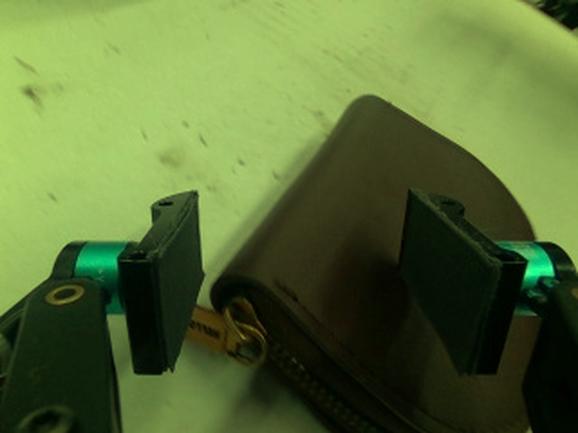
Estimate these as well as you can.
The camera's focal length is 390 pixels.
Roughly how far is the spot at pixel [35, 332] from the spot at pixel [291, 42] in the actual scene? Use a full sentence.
Between the spot at pixel [35, 332] and the spot at pixel [291, 42], the distance is 19.4 centimeters.
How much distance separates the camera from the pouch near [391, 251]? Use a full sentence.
The distance between the lens and the pouch near [391, 251] is 10.5 centimeters.
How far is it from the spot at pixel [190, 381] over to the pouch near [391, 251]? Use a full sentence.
The segment joining the spot at pixel [190, 381] and the pouch near [391, 251] has a length of 6.0 centimeters.
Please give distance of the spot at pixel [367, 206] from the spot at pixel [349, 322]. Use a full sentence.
The straight-line distance between the spot at pixel [367, 206] and the spot at pixel [349, 322] is 3.9 centimeters.
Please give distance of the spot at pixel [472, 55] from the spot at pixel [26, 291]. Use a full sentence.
The spot at pixel [26, 291] lies at a distance from the spot at pixel [472, 55] of about 33.3 centimeters.
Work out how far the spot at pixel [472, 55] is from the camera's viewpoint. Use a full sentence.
The scene depth at the spot at pixel [472, 55] is 31.0 centimeters.
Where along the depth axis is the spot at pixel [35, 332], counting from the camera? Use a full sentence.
From the lens, the spot at pixel [35, 332] is about 5.2 centimeters away.
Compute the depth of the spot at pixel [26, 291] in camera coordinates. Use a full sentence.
The camera is separated from the spot at pixel [26, 291] by 9.0 centimeters.
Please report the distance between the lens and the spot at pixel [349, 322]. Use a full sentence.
Measured from the camera, the spot at pixel [349, 322] is 8.3 centimeters away.
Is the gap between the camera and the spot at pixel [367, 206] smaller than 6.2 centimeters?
nope
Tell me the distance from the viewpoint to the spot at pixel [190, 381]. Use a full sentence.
The camera is separated from the spot at pixel [190, 381] by 9.3 centimeters.
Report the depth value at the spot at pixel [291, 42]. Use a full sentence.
The spot at pixel [291, 42] appears at a camera distance of 20.8 centimeters.
